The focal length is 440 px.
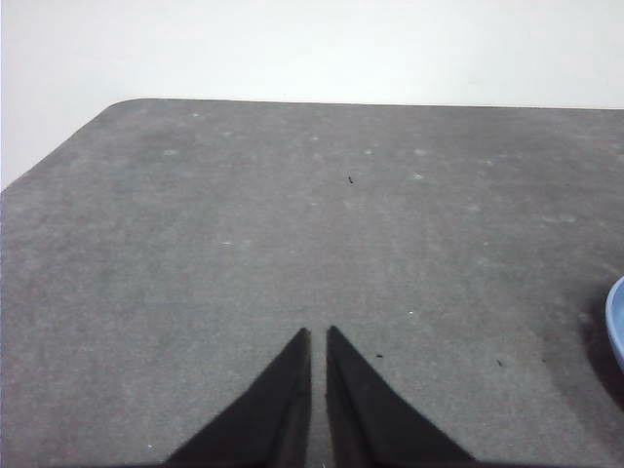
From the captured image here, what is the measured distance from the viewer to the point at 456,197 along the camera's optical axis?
45.4cm

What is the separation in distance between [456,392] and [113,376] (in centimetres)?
19.6

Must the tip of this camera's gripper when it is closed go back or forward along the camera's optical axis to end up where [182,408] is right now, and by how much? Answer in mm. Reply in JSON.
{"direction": "forward", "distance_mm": 115}

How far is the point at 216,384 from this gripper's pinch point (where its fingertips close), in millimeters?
152

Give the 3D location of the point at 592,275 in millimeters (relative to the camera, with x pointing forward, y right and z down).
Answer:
(350, 215, 32)

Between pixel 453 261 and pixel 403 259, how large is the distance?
0.134 ft

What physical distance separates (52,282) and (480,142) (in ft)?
1.664

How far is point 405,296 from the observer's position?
1.050ft

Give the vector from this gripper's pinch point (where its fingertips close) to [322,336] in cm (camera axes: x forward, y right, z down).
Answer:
(16.1, 0.1, 3.6)

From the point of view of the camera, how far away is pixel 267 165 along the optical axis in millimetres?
507

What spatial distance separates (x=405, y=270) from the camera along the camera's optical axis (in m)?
0.348

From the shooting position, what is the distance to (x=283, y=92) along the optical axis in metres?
0.697

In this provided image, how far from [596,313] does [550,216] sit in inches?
5.43

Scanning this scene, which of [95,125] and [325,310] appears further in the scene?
[95,125]

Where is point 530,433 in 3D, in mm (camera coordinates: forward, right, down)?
(232, 110, 104)

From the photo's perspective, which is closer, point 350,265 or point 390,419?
point 390,419

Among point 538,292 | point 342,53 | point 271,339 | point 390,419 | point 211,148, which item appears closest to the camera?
point 390,419

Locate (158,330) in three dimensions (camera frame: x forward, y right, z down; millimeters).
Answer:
(285, -103, 61)

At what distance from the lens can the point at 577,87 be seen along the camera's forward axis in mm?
707

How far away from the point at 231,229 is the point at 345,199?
0.121m

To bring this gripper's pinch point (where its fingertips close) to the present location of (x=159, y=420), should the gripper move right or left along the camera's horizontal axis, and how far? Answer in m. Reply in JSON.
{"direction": "left", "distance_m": 0.084}

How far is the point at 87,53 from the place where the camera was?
25.79 inches

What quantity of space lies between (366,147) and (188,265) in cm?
30.1

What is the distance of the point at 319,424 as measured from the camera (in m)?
0.233

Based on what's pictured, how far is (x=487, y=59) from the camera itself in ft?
2.230

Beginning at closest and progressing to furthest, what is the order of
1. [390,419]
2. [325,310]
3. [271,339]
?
[390,419]
[271,339]
[325,310]

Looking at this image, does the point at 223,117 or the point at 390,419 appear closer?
the point at 390,419
